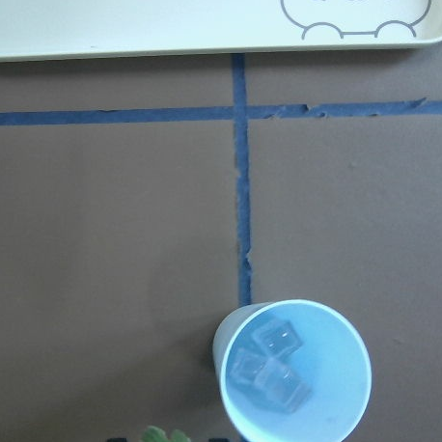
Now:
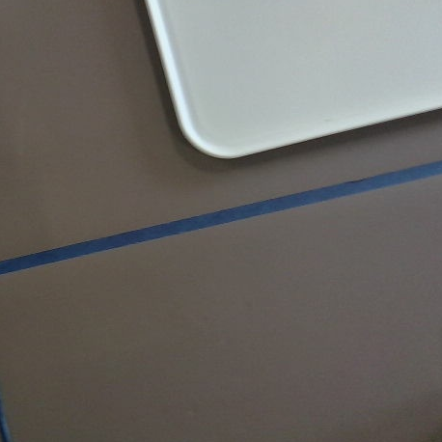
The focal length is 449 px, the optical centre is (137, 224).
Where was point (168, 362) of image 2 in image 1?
out of view
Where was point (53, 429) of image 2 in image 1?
out of view
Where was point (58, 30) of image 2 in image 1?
out of view
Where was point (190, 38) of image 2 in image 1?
out of view
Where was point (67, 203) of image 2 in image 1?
out of view
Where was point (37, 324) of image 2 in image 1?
out of view
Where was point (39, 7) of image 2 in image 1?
out of view
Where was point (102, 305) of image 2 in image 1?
out of view
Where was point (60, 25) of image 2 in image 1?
out of view
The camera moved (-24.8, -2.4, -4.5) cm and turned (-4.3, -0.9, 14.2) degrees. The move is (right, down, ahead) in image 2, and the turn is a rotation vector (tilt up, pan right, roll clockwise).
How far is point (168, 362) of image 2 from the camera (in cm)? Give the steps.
Match in image 1: out of view, so can't triangulate
Depth ≈ 33.2 cm
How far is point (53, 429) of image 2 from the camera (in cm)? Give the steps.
Match in image 1: out of view, so can't triangulate
Depth ≈ 33.4 cm
